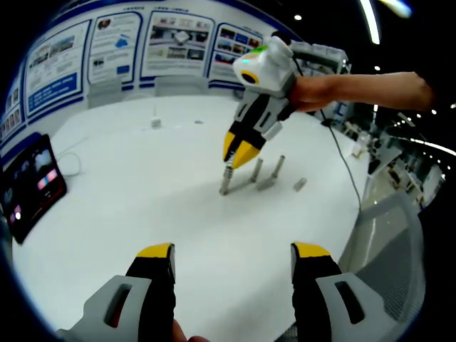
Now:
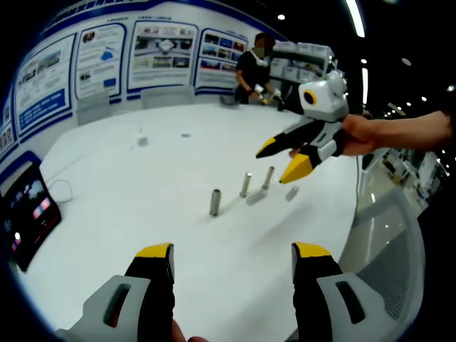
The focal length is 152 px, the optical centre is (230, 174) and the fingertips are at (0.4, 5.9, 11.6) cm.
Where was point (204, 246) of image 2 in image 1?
[210, 228]
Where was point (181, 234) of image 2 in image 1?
[187, 217]
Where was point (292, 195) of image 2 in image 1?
[300, 186]
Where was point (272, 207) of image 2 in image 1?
[280, 195]
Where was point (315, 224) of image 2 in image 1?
[321, 217]
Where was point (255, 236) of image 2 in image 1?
[261, 224]
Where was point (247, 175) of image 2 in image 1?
[259, 161]
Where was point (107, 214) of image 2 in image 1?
[114, 190]
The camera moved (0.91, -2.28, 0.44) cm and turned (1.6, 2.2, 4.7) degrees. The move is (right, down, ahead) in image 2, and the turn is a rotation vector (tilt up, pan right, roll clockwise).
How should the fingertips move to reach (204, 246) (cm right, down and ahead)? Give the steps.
In image 1: (210, 228)
Lens distortion: too large to triangulate
Estimated depth ~ 21.4 cm
Right of the camera ~ -4.1 cm
Down from the camera ~ 11.1 cm
From the fingertips = (right, down, depth) - fingertips = (-4.1, 11.1, 21.4) - (0.4, 5.9, 11.6) = (-4.5, 5.2, 9.8) cm
Would the fingertips close on that exact spot? no
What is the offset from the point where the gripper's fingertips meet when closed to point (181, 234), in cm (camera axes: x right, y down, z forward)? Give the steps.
In image 1: (187, 217)
Lens distortion: too large to triangulate
Estimated depth ~ 22.3 cm
Right of the camera ~ -8.0 cm
Down from the camera ~ 9.8 cm
From the fingertips = (right, down, depth) - fingertips = (-8.0, 9.8, 22.3) - (0.4, 5.9, 11.6) = (-8.4, 3.9, 10.7) cm
Would the fingertips close on that exact spot? no
